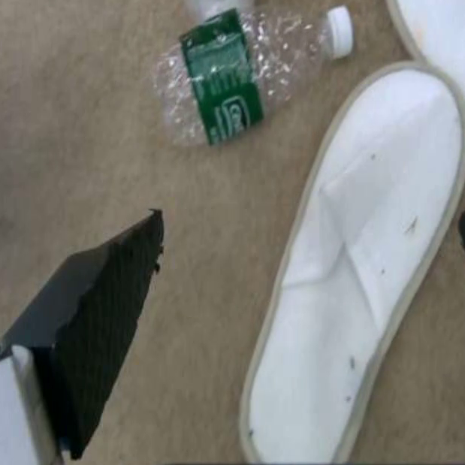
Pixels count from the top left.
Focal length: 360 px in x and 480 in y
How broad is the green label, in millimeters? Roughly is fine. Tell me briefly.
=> Maybe 49mm.
